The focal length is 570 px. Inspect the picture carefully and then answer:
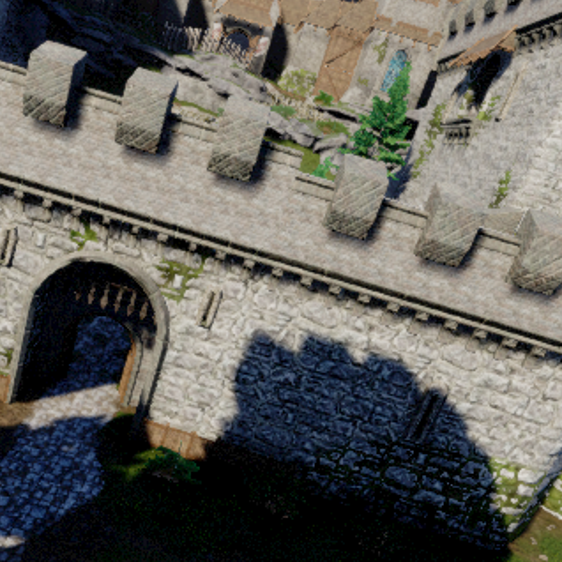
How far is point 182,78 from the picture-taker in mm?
53253

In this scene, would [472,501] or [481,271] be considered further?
[472,501]

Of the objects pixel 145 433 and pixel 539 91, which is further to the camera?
pixel 539 91

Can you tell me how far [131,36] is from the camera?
167ft

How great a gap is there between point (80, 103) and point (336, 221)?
8738 mm

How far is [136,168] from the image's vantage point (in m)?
17.8

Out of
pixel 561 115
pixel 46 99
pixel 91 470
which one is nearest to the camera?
pixel 46 99

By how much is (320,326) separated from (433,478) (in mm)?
7329

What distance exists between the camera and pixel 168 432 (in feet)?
67.1

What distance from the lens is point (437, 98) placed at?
43330mm

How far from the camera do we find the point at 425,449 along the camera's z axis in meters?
21.5

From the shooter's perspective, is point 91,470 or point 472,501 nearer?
point 91,470

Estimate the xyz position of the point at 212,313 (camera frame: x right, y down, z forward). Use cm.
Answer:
(-245, 116, 1953)

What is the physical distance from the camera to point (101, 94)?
1725cm

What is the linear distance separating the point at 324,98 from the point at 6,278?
45272 mm

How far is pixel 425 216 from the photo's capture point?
19.0 metres

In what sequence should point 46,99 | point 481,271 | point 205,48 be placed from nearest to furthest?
point 46,99 → point 481,271 → point 205,48

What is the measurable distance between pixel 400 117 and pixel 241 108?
24.2 m

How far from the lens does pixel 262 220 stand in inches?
731

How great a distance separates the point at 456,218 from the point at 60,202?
12.4 metres

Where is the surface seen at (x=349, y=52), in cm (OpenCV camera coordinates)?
(587, -2193, 5944)

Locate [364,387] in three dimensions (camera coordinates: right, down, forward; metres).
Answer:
(2.80, 3.86, 20.78)

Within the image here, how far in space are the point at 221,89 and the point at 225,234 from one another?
1525 inches
